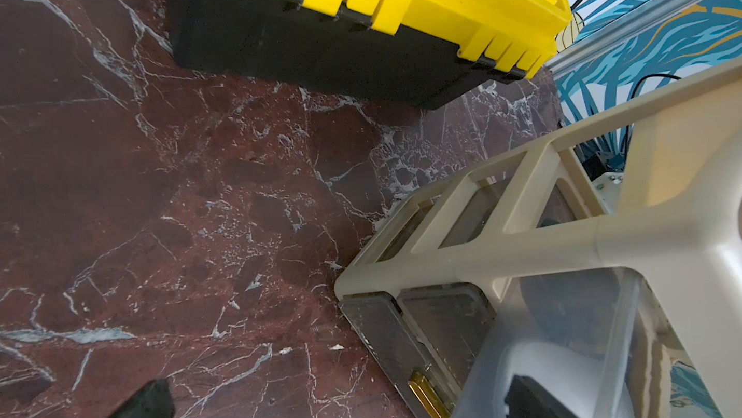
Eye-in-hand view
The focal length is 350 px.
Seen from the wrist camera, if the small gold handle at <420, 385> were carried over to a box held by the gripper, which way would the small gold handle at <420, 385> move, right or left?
left
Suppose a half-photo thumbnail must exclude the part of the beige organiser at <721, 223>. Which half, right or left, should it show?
left
